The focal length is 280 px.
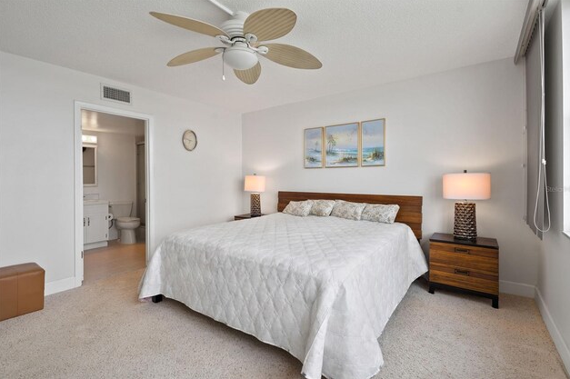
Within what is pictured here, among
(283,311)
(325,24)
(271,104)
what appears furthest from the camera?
(271,104)

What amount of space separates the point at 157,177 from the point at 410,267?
341cm

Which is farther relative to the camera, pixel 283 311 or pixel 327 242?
pixel 327 242

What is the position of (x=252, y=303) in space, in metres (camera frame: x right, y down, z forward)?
(-0.23, 0.79, 1.96)

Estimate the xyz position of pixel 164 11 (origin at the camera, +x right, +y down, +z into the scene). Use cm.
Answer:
(-89, -131, 209)

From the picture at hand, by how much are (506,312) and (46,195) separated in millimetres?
4631

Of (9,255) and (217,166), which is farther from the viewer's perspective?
(217,166)

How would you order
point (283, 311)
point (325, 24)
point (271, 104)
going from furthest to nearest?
1. point (271, 104)
2. point (325, 24)
3. point (283, 311)

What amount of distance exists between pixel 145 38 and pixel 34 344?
8.38ft

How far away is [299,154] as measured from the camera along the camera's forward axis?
448 centimetres

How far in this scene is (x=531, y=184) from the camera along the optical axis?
2464mm

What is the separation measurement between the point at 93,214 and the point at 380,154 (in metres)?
4.89

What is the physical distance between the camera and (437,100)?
10.7 ft

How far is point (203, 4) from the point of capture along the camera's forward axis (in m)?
1.99

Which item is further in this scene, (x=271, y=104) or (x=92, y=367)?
(x=271, y=104)

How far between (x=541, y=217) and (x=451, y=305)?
1077 millimetres

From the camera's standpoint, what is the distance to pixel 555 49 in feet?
6.48

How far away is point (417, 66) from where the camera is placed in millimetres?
3066

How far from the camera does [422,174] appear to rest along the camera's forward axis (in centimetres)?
339

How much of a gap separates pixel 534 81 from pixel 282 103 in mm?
3100

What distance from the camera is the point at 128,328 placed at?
7.40 feet

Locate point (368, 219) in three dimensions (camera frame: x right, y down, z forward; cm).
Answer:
(100, 36, 335)

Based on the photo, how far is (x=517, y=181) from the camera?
2853 mm
